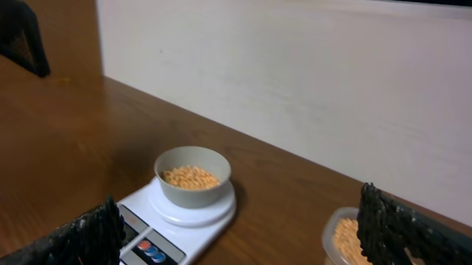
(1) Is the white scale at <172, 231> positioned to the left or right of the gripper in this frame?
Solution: left
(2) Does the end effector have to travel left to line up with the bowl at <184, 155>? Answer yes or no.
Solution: Yes.
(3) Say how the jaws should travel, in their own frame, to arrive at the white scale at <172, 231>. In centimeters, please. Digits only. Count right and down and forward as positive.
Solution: (-8.8, 20.3, 17.9)
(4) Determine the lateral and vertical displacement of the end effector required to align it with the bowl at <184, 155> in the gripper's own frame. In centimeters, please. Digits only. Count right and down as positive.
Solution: (-9.0, 14.8)
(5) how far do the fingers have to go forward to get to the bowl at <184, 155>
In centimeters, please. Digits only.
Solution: 30.2
